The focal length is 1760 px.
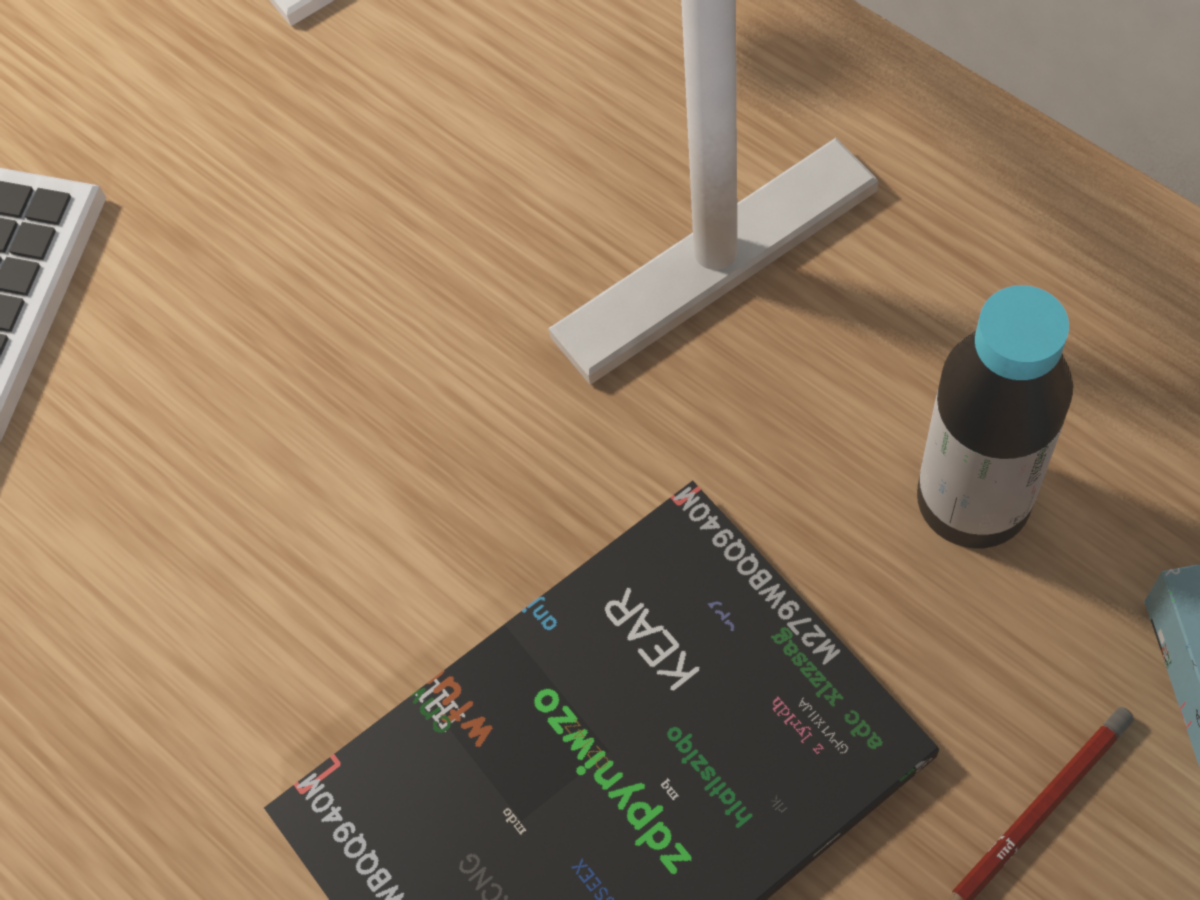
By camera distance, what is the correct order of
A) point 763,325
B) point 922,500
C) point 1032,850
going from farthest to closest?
point 763,325 → point 922,500 → point 1032,850

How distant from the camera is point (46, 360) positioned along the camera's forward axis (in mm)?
789

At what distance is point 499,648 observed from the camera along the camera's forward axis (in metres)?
0.70

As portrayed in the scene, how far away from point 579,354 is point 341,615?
15.0cm

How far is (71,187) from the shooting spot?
2.663ft

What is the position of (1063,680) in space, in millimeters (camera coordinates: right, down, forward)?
(182, 90, 690)

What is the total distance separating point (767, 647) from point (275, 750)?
0.20 m

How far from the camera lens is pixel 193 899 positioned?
2.227ft

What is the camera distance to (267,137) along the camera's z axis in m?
0.83

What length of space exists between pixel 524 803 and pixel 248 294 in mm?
273

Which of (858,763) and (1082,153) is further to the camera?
(1082,153)

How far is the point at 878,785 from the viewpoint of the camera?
2.185 feet

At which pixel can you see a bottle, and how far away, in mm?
(996, 420), 621 mm

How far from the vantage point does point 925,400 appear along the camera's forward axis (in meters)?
0.75

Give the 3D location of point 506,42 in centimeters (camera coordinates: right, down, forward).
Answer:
(-4.5, -19.6, 84.7)

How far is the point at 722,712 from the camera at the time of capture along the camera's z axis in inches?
26.89

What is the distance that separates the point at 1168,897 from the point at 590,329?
0.33 m

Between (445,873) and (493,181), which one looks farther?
(493,181)
